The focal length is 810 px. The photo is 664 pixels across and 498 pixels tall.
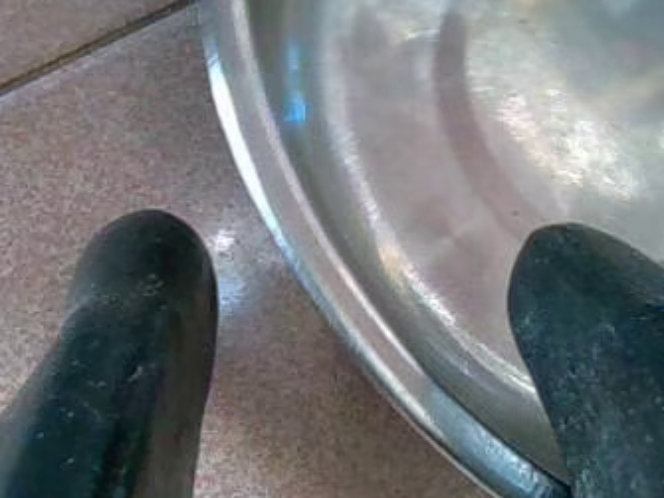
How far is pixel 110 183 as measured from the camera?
0.392 ft

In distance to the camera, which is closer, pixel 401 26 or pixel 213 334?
pixel 213 334

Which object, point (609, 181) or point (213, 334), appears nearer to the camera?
point (213, 334)

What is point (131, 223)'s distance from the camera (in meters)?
0.096

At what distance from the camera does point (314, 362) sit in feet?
0.392

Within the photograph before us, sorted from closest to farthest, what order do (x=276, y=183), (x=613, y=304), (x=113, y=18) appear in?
(x=613, y=304)
(x=276, y=183)
(x=113, y=18)

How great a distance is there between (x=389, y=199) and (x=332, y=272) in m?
0.034

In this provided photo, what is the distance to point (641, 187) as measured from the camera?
14.9cm

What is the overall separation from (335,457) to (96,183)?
54 millimetres

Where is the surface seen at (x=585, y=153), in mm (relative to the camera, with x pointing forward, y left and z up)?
(148, -47, 18)

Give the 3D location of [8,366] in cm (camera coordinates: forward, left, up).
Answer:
(10.6, 4.3, -1.6)

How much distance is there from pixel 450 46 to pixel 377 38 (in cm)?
1.4

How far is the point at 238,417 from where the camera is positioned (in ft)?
0.373

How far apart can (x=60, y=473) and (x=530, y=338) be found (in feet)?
0.180

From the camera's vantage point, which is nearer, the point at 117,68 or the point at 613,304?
the point at 613,304

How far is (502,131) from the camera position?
0.470 ft

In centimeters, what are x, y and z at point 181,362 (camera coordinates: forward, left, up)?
(7.6, 1.4, -1.1)

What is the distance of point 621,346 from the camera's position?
73 millimetres

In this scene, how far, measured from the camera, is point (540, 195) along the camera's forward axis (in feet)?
0.465

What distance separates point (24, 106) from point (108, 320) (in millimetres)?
59

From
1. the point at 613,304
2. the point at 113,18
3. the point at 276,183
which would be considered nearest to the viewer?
the point at 613,304

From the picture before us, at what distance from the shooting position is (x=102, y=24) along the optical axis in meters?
0.128

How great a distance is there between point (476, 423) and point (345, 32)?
2.90 inches
